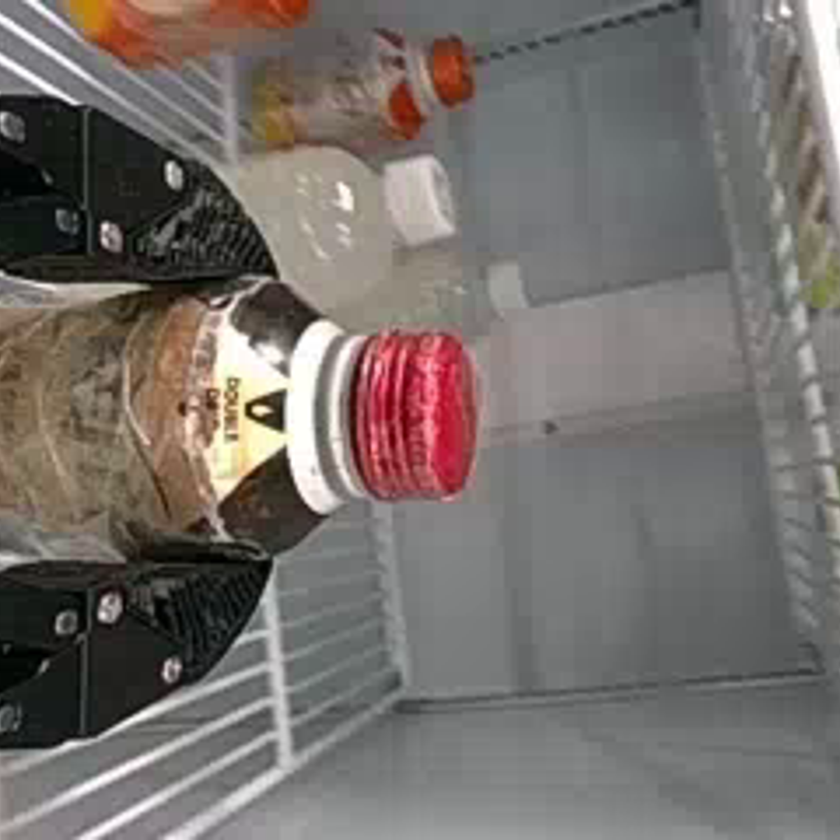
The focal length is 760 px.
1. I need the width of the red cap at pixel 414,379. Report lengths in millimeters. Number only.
26
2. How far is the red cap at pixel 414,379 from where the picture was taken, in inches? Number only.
6.1
